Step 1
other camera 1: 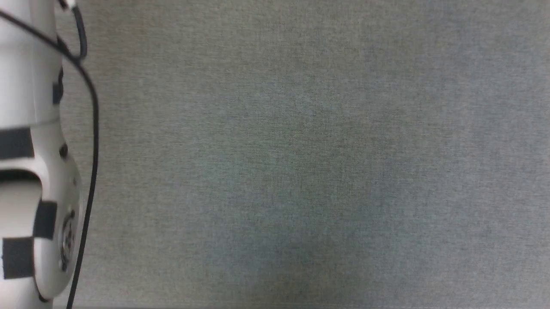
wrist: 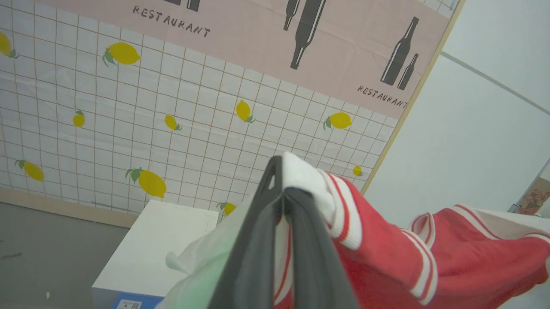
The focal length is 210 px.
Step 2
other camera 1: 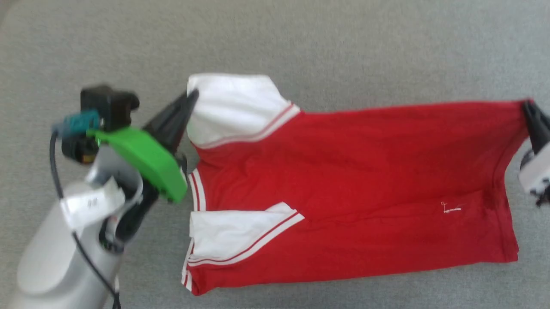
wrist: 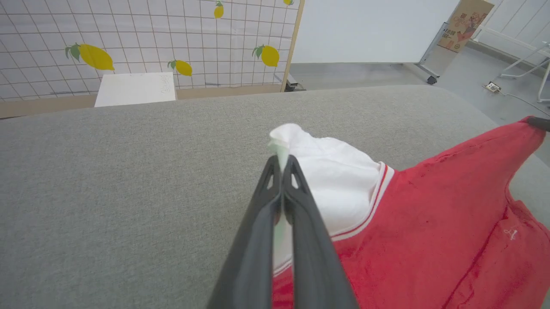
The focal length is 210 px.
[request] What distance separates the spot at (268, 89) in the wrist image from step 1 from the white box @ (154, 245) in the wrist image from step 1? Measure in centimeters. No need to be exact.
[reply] 50 cm.
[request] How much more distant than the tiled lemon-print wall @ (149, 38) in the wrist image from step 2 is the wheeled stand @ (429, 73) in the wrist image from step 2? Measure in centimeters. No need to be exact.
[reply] 76 cm.
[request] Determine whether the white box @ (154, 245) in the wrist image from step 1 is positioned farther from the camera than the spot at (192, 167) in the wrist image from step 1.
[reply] Nope.
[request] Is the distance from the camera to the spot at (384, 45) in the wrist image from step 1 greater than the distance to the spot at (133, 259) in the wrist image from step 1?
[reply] Yep.
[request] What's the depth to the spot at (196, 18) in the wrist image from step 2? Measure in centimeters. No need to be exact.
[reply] 66 cm.
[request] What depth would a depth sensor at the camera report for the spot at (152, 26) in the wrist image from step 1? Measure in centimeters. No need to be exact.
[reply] 48 cm.
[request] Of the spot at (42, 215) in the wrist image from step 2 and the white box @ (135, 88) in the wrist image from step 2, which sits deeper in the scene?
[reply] The white box @ (135, 88) in the wrist image from step 2.
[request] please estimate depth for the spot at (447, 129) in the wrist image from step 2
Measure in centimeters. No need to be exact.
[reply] 42 cm.
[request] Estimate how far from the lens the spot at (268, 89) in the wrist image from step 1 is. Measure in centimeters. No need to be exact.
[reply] 57 cm.
